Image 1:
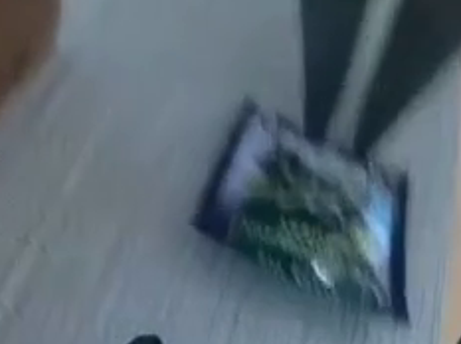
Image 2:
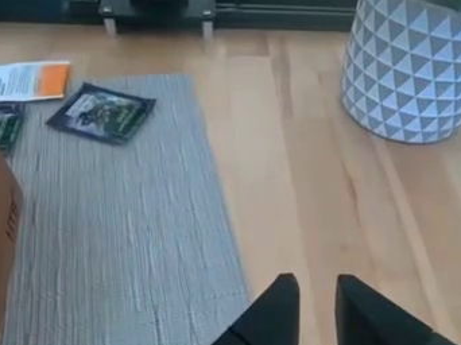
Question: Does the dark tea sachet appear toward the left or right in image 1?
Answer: right

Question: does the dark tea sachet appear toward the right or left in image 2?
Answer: left

